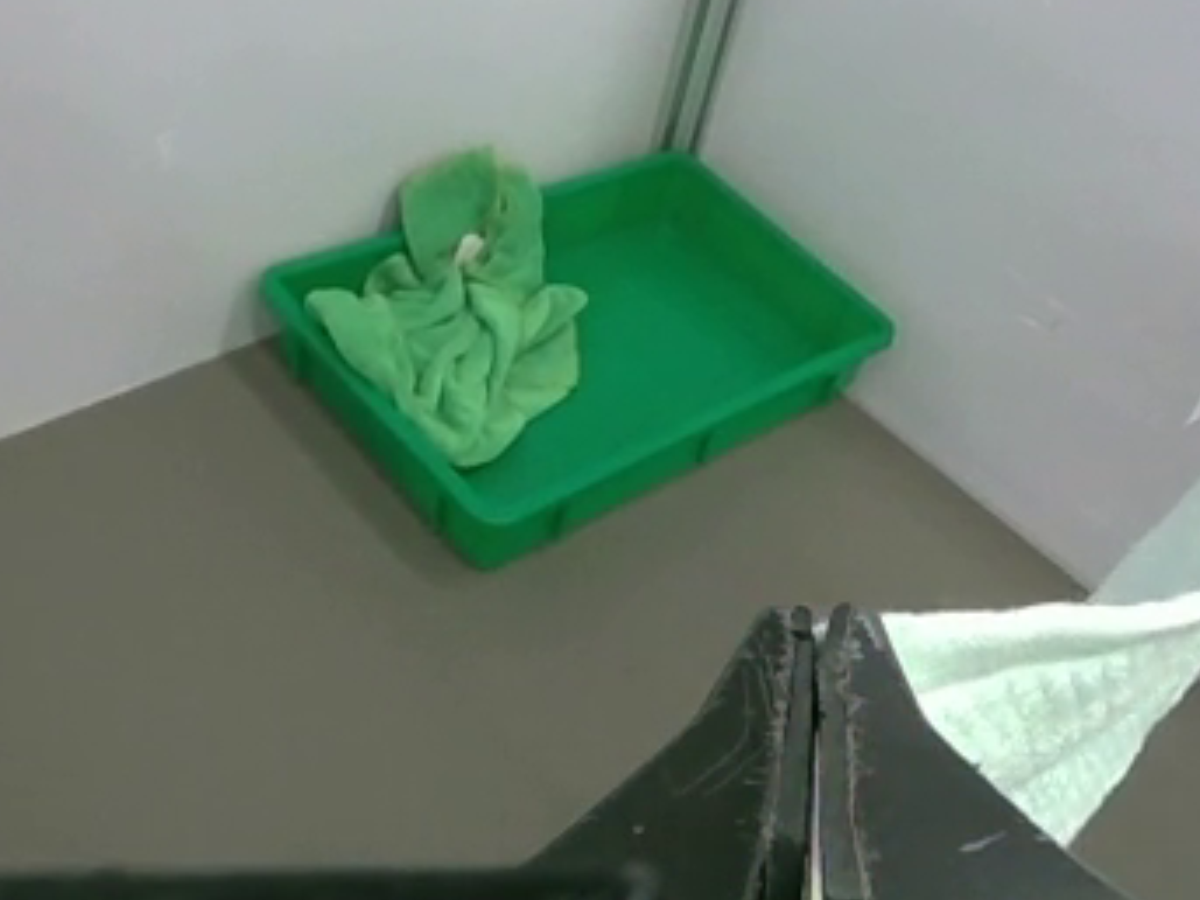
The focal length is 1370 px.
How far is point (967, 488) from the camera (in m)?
1.00
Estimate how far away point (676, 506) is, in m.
0.90
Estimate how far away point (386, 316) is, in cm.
84.6
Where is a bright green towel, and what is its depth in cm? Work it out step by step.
Pixel: (460, 330)
Endpoints: (403, 235), (569, 395)
Size in pixels = √((569 − 403)² + (395 − 235)²) = 231 px
Real size ≈ 15.3 cm
Depth = focal length × real size ÷ size in pixels = 1370 × 15.3 ÷ 231 = 90.7 cm
